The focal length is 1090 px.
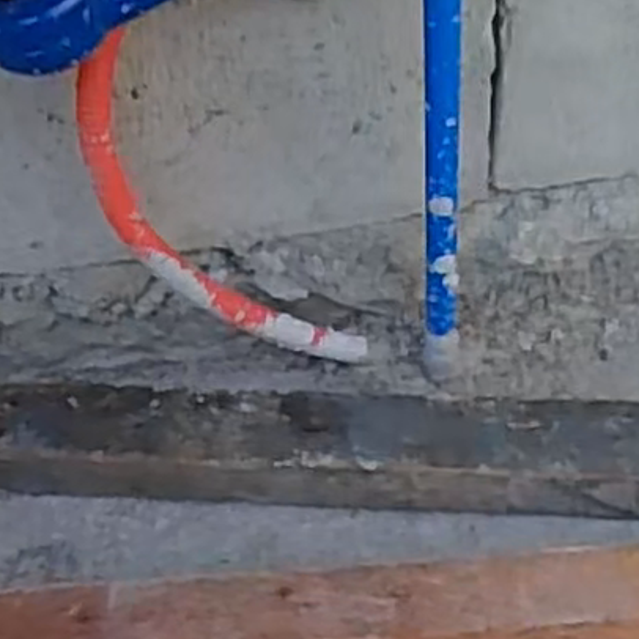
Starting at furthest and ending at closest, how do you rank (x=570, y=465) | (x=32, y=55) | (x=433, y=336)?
(x=433, y=336)
(x=570, y=465)
(x=32, y=55)

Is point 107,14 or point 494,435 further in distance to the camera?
point 494,435

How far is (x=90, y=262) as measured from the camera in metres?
0.771

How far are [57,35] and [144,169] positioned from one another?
0.188 metres

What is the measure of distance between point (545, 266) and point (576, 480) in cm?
20.3

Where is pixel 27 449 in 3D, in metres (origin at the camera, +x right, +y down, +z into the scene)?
(-0.193, 0.086, 0.708)

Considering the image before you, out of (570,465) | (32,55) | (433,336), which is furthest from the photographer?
(433,336)

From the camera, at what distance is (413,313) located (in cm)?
79.7

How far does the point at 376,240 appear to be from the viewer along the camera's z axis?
77.8 cm

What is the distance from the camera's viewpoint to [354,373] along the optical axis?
785 mm

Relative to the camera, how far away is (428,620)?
0.604m

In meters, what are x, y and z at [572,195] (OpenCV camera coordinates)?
(0.180, -0.088, 0.787)

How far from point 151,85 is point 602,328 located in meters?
0.365

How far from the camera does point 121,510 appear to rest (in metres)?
0.718

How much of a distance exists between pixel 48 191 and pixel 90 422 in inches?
6.21

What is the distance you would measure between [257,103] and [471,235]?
19.1cm

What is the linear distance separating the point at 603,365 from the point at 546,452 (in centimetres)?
12.3

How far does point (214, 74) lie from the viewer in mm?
682

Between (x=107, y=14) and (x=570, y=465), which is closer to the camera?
(x=107, y=14)

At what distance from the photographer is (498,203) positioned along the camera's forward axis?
2.580ft

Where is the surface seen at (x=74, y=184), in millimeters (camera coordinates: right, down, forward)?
(-164, -90, 723)

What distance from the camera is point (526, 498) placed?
26.81 inches
